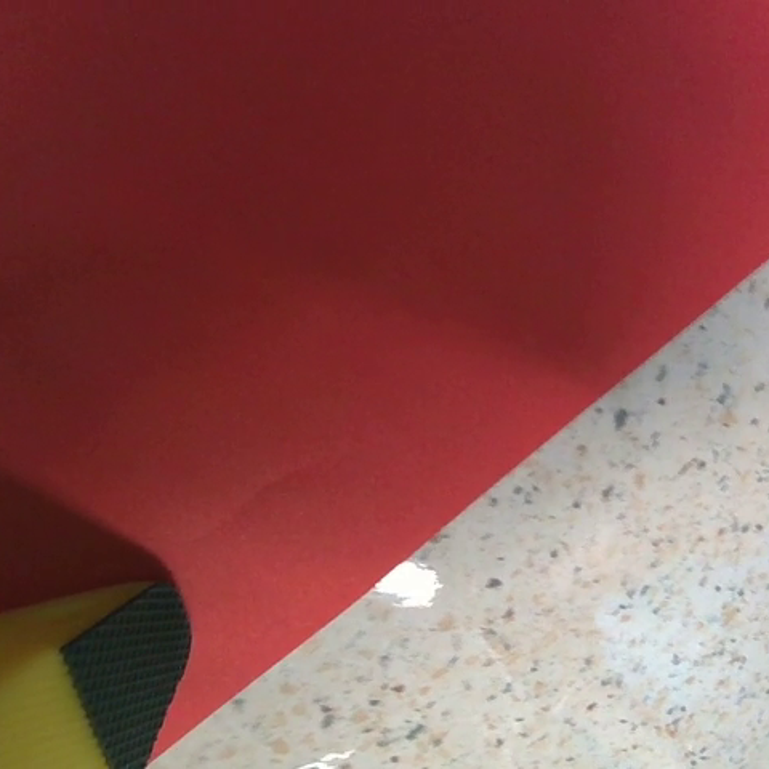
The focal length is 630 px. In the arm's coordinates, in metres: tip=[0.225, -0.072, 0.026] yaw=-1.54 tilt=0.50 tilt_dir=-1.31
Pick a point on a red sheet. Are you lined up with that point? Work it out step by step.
Red sheet: at (300, 263)
Going straight down, the gripper lands at: (423, 544)
Offset right in the image ~ -0.016 m
Offset up in the image ~ 0.051 m
Image right, in the arm's axes = (cos(yaw), sin(yaw)) = (cos(-1.54), sin(-1.54)) = (0.031, -1.000)
Image up, in the arm's axes = (-sin(yaw), cos(yaw)) = (1.000, 0.031)
Move = offset right * image right + offset up * image up = -0.016 * (0.031, -1.000) + 0.051 * (1.000, 0.031) = (0.051, 0.018) m
New position = tip + move = (0.225, -0.072) + (0.051, 0.018) = (0.276, -0.054) m
Length of the move = sqrt(0.051**2 + 0.018**2) = 0.054 m
Lined up (within 0.02 m)? 0.054 >= 0.02, so no
